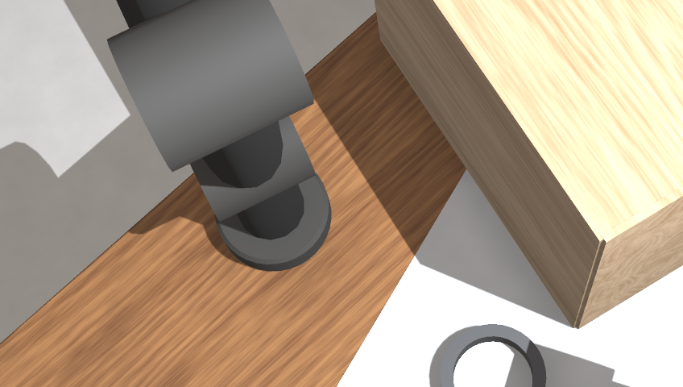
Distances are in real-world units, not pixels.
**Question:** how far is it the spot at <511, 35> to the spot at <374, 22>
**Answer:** Approximately 1.2 feet.

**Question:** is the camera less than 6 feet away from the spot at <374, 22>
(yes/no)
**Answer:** Yes.

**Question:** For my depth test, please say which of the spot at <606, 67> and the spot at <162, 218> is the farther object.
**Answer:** The spot at <162, 218>.

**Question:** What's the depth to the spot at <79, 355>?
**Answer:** Approximately 4.6 feet.

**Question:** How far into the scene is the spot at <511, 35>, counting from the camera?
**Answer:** Approximately 3.7 feet.

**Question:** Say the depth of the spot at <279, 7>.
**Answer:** Approximately 7.1 feet.

